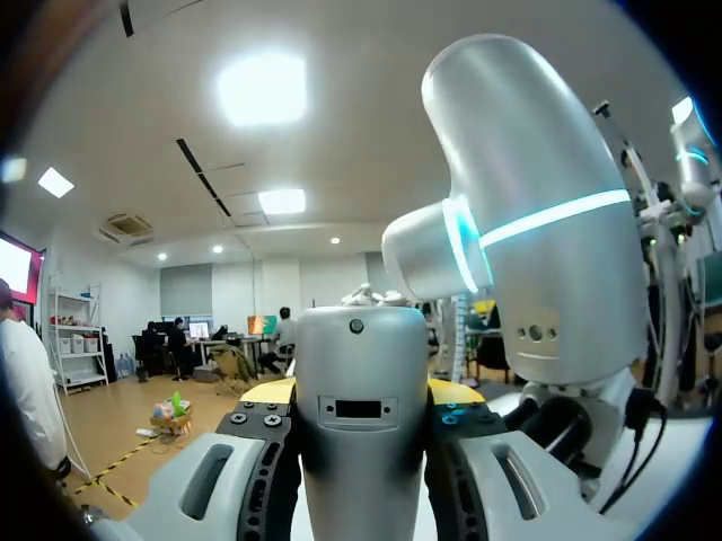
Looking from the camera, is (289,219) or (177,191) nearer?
(177,191)

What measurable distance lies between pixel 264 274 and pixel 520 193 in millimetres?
5037

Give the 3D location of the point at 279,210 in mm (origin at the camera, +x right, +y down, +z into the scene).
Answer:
(-1250, -984, 3154)

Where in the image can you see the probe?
(361, 433)

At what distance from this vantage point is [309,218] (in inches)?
142.67

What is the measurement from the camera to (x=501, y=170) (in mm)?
82

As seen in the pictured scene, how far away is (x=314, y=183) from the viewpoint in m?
2.696

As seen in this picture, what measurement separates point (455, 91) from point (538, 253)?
8.7 centimetres

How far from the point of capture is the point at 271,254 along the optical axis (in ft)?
15.475

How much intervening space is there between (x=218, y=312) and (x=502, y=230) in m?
5.300

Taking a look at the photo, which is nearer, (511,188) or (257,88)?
(511,188)

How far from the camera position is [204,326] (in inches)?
162.22

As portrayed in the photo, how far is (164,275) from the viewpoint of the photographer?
13.338ft

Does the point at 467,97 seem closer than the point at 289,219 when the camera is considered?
Yes

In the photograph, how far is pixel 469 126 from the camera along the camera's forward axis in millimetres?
88

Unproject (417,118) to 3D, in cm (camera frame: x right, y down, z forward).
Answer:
(46.0, -144.2, 176.5)

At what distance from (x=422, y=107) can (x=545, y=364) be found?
7.210 feet

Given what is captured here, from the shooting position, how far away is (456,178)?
119mm
